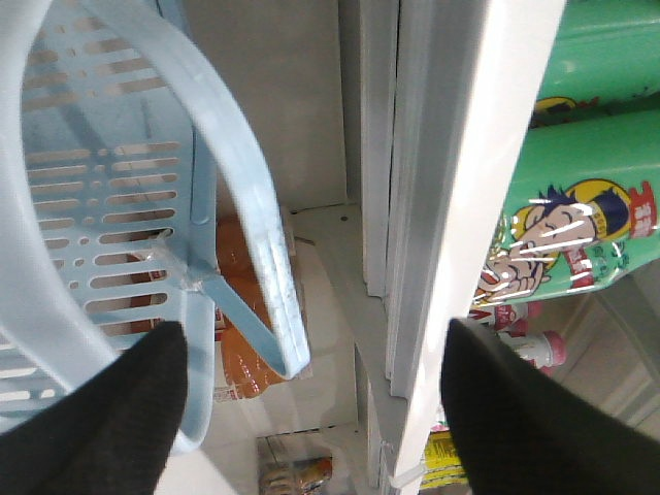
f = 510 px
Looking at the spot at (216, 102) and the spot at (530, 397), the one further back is the spot at (216, 102).
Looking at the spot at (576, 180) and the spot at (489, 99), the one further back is the spot at (576, 180).
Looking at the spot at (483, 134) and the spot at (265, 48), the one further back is the spot at (265, 48).
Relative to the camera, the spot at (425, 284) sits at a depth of 23 cm.
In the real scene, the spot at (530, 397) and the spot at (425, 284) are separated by 14 cm, point to point.
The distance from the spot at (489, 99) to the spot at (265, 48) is 44 cm.
